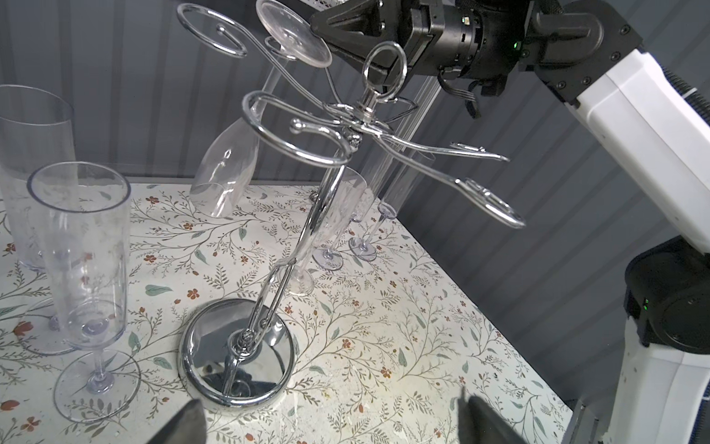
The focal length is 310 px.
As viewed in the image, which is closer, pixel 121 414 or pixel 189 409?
pixel 189 409

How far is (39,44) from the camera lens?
1.233 feet

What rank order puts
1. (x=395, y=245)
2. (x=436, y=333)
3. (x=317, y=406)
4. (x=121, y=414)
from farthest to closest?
(x=395, y=245)
(x=436, y=333)
(x=317, y=406)
(x=121, y=414)

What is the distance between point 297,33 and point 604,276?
0.728 m

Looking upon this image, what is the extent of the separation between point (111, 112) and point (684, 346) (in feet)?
2.517

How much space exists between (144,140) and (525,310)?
2.897 feet

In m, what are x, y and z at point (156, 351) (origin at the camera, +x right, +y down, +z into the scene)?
(-0.236, 0.144, 0.342)

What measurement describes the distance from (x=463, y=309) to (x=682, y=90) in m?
0.528

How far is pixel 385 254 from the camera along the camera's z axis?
741 millimetres

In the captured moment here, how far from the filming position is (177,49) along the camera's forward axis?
0.472m

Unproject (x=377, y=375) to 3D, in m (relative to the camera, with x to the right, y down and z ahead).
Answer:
(0.034, 0.227, 0.476)

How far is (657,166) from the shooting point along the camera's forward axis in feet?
0.954

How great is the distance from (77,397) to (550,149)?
2.897ft

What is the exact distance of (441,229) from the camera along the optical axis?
2.960ft

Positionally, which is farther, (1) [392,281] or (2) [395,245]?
(2) [395,245]

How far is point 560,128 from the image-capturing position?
0.703m

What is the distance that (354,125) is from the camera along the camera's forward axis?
0.227m

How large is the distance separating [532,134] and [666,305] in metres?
0.515

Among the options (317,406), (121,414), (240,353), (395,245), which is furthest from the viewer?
(395,245)

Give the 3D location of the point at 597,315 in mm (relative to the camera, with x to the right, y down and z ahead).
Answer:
(504, 184, 672)

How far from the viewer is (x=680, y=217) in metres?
0.295

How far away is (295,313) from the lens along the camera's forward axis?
482 millimetres
